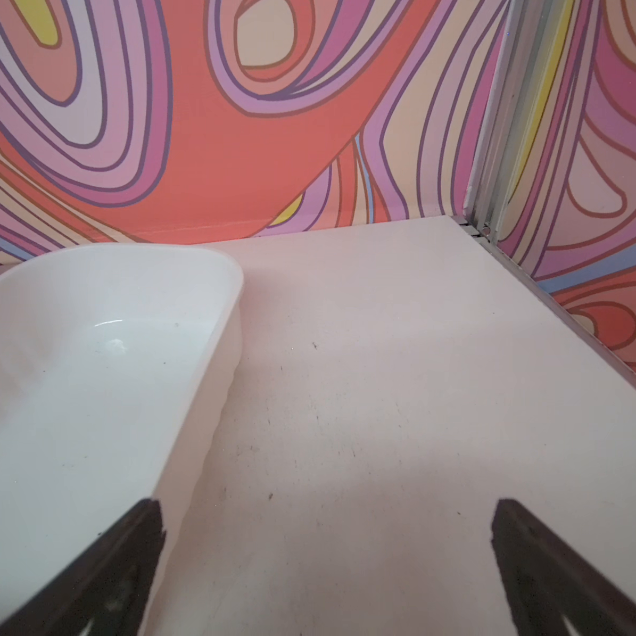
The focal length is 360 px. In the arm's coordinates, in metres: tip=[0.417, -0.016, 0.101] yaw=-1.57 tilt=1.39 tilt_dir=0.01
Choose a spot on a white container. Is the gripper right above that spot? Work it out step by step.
White container: at (42, 413)
Spot straight below the gripper: (324, 630)
Gap right in the picture ≈ -0.180 m
Gap up in the picture ≈ 0.105 m
Picture right, in the arm's axes = (cos(yaw), sin(yaw)) = (cos(-1.57), sin(-1.57)) = (0.001, -1.000)
Picture up, in the arm's axes = (-sin(yaw), cos(yaw)) = (1.000, 0.001)
Move = gap right · picture right + gap up · picture up = -0.180 · (0.001, -1.000) + 0.105 · (1.000, 0.001) = (0.105, 0.180) m
Goal = tip + move = (0.417, -0.016) + (0.105, 0.180) = (0.522, 0.164) m
Length of the move = √(0.105² + 0.180²) = 0.208 m
Lined up (within 0.02 m)? 0.208 ≥ 0.02, so no
